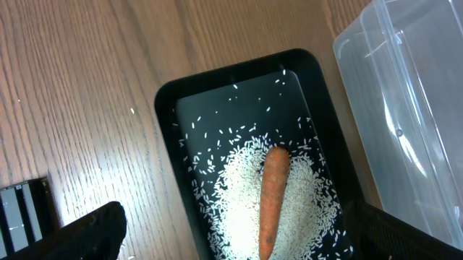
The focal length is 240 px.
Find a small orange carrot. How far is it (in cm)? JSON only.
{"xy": [271, 191], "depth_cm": 25.9}
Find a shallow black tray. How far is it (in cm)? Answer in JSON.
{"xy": [210, 119], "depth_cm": 28.0}
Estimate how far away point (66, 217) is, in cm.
25.2
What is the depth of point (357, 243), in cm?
8.8
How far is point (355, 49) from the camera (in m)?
0.268
